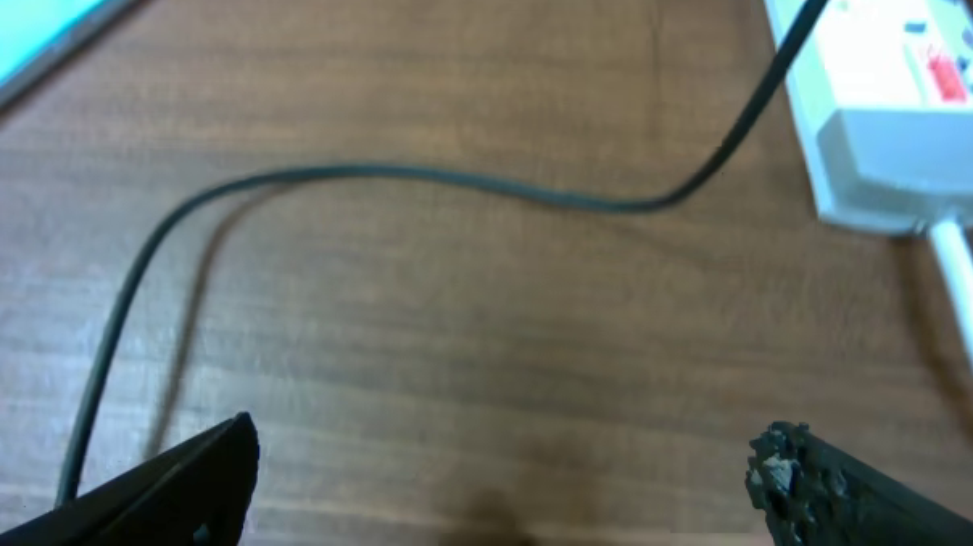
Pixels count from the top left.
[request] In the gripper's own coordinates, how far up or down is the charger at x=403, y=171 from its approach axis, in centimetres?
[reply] Up by 2.1 centimetres.
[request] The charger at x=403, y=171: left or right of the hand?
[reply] Left.
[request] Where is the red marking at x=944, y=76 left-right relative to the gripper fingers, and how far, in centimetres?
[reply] Right by 14.2 centimetres.
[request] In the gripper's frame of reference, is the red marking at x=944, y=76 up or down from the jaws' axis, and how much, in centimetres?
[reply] Up by 5.4 centimetres.
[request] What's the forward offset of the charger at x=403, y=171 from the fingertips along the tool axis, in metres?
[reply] ~0.110 metres.
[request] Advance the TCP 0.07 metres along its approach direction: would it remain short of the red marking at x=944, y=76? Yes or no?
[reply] Yes.
